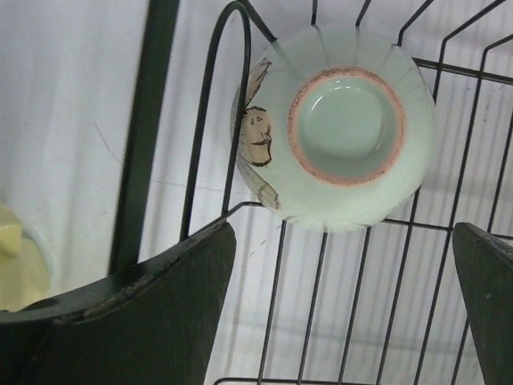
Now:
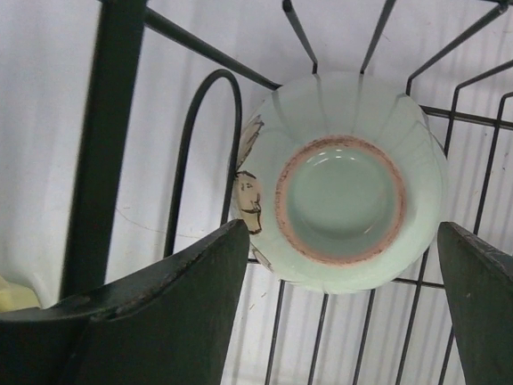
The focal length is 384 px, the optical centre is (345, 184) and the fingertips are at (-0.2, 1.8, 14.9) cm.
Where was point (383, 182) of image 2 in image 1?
[385, 110]
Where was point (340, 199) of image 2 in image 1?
[347, 126]
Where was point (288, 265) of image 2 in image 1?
[294, 196]
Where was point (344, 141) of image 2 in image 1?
[350, 70]
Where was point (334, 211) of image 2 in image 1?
[340, 137]
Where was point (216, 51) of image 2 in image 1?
out of view
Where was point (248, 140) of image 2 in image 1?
[257, 79]
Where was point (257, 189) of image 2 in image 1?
[268, 120]
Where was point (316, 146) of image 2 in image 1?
[325, 75]
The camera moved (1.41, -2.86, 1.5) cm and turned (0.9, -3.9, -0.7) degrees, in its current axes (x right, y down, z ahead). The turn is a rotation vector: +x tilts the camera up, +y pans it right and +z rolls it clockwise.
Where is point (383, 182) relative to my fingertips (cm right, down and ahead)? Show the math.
In image 1: (385, 110)
Lens distortion: small
Without the rotation = (385, 110) rotated by (-0.9, 3.9, 0.7) degrees = (412, 116)
Shift in y = 116 - 182 = -66 px
Pixels from centre = 116 - 184 = -68 px
Depth = (focal length * move down - pixels from centre * move ahead) / shift = (384 * (-2.86) - (-68) * 1.5) / (-66) = (-1098.24 - (-102)) / (-66) = -996.24 / (-66) = 15.1 cm
Right of the camera = (x - centre x) * depth / focal length = (383 - 345) * 15.1 / 384 = 1.5 cm
Down from the camera = (y - centre y) * depth / focal length = (182 - 184) * 15.1 / 384 = -0.1 cm
From the fingertips = (right, down, depth) - fingertips = (1.5, -0.1, 15.1) - (-0.2, 1.8, 14.9) = (1.7, -1.9, 0.2) cm
Between the fingers? no
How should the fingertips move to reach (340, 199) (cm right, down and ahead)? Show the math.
In image 1: (347, 126)
Lens distortion: small
Without the rotation = (347, 126) rotated by (-0.9, 3.9, 0.7) degrees = (374, 132)
Shift in y = 132 - 199 = -67 px
Pixels from centre = 132 - 184 = -52 px
Depth = (focal length * move down - pixels from centre * move ahead) / shift = (384 * (-2.86) - (-52) * 1.5) / (-67) = (-1098.24 - (-78)) / (-67) = -1020.24 / (-67) = 15.2 cm
Right of the camera = (x - centre x) * depth / focal length = (340 - 345) * 15.2 / 384 = -0.2 cm
Down from the camera = (y - centre y) * depth / focal length = (199 - 184) * 15.2 / 384 = 0.6 cm
From the fingertips = (right, down, depth) - fingertips = (-0.2, 0.6, 15.2) - (-0.2, 1.8, 14.9) = (0.0, -1.2, 0.3) cm
Between the fingers? maybe
